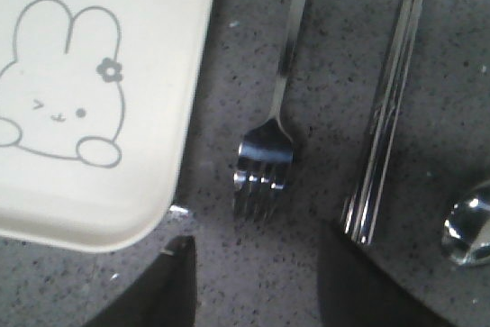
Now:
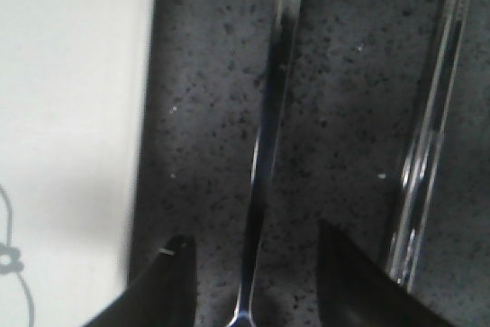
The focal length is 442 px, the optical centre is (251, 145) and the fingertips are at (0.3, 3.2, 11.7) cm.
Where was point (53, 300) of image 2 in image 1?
[139, 106]
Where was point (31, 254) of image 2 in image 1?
[129, 70]
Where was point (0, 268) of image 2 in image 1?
[106, 78]
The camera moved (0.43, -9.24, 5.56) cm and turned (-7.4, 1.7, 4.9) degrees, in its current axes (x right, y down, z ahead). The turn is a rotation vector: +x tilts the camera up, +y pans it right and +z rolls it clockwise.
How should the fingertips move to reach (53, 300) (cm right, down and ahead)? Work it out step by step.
Match in image 1: (139, 106)
Lens distortion: small
Without the rotation = (139, 106) rotated by (7.4, -1.7, -4.9) degrees = (117, 58)
Parallax in y = 58 - 300 = -242 px
Pixels from centre = 58 - 145 = -87 px
Depth = (focal length · move down - pixels from centre · move ahead) / parallax = (442 · (-9.24) - (-87) · 5.56) / (-242) = (-4084.08 - (-483.72)) / (-242) = -3600.36 / (-242) = 14.9 cm
Right of the camera = (x - centre x) · depth / focal length = (53 - 251) · 14.9 / 442 = -6.7 cm
Down from the camera = (y - centre y) · depth / focal length = (300 - 145) · 14.9 / 442 = 5.2 cm
Offset = (right, down, depth) - fingertips = (-6.7, 5.2, 14.9) - (0.3, 3.2, 11.7) = (-7.0, 2.0, 3.2) cm
Would the fingertips close on that exact spot? no
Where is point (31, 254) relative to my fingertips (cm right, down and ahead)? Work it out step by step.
Match in image 1: (129, 70)
Lens distortion: small
Without the rotation = (129, 70) rotated by (7.4, -1.7, -4.9) degrees = (102, 21)
Parallax in y = 21 - 254 = -233 px
Pixels from centre = 21 - 145 = -124 px
Depth = (focal length · move down - pixels from centre · move ahead) / parallax = (442 · (-9.24) - (-124) · 5.56) / (-233) = (-4084.08 - (-689.44)) / (-233) = -3394.64 / (-233) = 14.6 cm
Right of the camera = (x - centre x) · depth / focal length = (31 - 251) · 14.6 / 442 = -7.3 cm
Down from the camera = (y - centre y) · depth / focal length = (254 - 145) · 14.6 / 442 = 3.6 cm
Offset = (right, down, depth) - fingertips = (-7.3, 3.6, 14.6) - (0.3, 3.2, 11.7) = (-7.6, 0.4, 2.9) cm
Would the fingertips close on that exact spot? no
